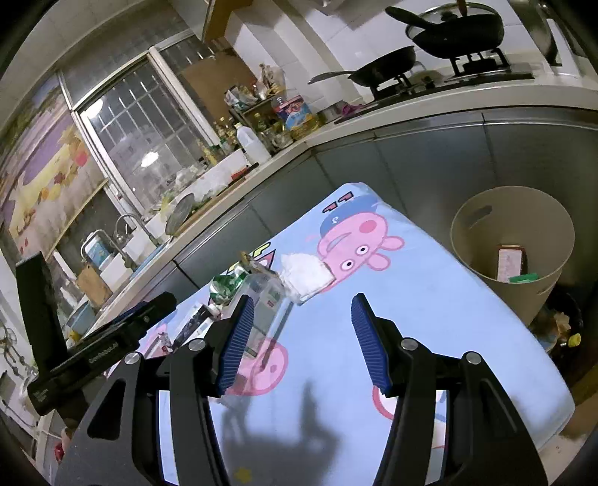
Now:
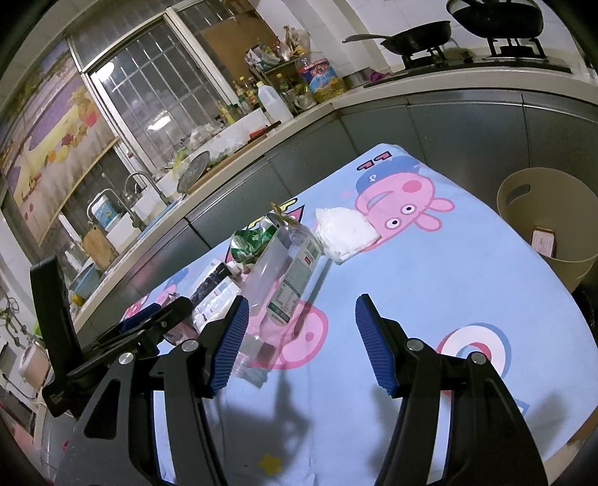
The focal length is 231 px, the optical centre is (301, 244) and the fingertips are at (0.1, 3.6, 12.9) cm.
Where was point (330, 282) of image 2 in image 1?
[292, 320]
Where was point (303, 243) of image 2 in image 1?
[265, 289]
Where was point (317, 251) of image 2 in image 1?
[280, 294]
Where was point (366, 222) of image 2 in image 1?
[323, 265]
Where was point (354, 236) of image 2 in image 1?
[312, 279]
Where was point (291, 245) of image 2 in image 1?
[259, 289]
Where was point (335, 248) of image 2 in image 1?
[296, 290]
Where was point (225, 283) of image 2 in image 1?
[206, 324]
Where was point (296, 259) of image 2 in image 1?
[260, 303]
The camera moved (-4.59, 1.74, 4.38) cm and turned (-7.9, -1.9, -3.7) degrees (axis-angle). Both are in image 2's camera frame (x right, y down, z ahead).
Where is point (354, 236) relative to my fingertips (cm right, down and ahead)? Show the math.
Match in image 1: (312, 279)
Lens distortion: small
With the camera's turn undone = (312, 279) rotated by (7.9, 1.9, 3.7) degrees = (318, 248)
Shift in x = 318 − 354 = -36 px
Pixels from centre = 318 − 301 = 17 px
Depth = (focal length × move right − pixels from centre × move ahead) / shift = (231 × (-4.59) − 17 × 4.38) / (-36) = (-1060.29 − 74.46) / (-36) = -1134.75 / (-36) = 31.5 cm
Right of the camera = (x − centre x) × depth / focal length = (354 − 301) × 31.5 / 231 = 7.2 cm
Down from the camera = (y − centre y) × depth / focal length = (236 − 244) × 31.5 / 231 = -1.1 cm
Offset = (right, down, depth) − fingertips = (7.2, -1.1, 31.5) − (0.1, 3.6, 12.9) = (7.1, -4.7, 18.6) cm
Between the fingers? no
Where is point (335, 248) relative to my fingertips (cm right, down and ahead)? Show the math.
Match in image 1: (296, 290)
Lens distortion: small
With the camera's turn undone = (296, 290) rotated by (7.9, 1.9, 3.7) degrees = (302, 257)
Shift in x = 302 − 335 = -33 px
Pixels from centre = 302 − 301 = 1 px
Depth = (focal length × move right − pixels from centre × move ahead) / shift = (231 × (-4.59) − 1 × 4.38) / (-33) = (-1060.29 − 4.38) / (-33) = -1064.67 / (-33) = 32.3 cm
Right of the camera = (x − centre x) × depth / focal length = (335 − 301) × 32.3 / 231 = 4.8 cm
Down from the camera = (y − centre y) × depth / focal length = (248 − 244) × 32.3 / 231 = 0.6 cm
Offset = (right, down, depth) − fingertips = (4.8, 0.6, 32.3) − (0.1, 3.6, 12.9) = (4.7, -3.0, 19.4) cm
Between the fingers? no
